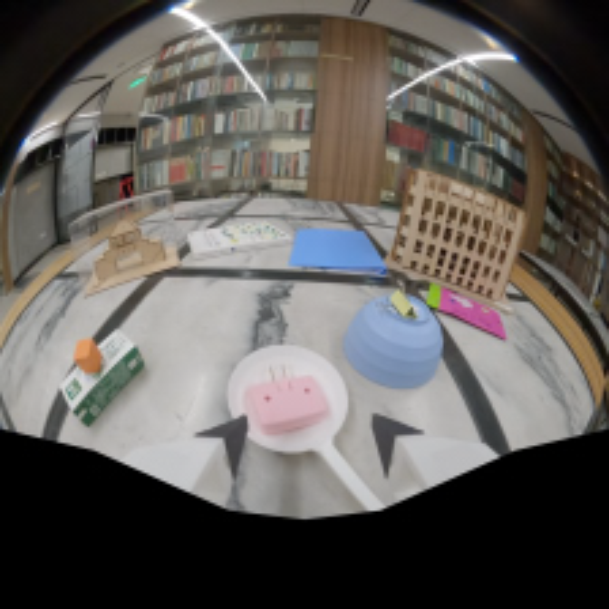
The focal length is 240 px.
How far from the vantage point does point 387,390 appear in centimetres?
26.3

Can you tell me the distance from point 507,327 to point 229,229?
0.827 m

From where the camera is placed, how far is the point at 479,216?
16.73 inches

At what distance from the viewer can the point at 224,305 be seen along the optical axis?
389 mm

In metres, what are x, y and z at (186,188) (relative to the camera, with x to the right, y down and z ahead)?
(-1.210, -1.200, 1.994)

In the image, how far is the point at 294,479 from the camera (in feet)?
0.549

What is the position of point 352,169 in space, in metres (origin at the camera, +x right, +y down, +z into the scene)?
(0.408, -1.174, 1.776)

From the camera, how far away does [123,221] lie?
431 mm

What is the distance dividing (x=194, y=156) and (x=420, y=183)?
87.73 inches

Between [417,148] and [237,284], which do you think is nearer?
[237,284]

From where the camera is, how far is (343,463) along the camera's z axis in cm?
16.8

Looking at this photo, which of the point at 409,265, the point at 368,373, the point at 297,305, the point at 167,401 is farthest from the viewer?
the point at 409,265

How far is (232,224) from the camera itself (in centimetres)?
84.9

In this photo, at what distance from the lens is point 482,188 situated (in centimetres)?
196.8

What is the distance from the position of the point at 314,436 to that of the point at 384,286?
1.218ft

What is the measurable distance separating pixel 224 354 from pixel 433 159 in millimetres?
2766

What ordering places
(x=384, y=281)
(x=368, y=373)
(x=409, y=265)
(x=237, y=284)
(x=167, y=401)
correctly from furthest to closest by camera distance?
(x=409, y=265) → (x=384, y=281) → (x=237, y=284) → (x=368, y=373) → (x=167, y=401)

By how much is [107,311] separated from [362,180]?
6.726 feet

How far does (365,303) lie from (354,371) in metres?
0.173

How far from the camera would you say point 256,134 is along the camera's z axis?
1.759 m

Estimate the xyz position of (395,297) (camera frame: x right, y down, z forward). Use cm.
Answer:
(11.2, -1.0, 27.7)

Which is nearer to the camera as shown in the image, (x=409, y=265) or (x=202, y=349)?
(x=202, y=349)
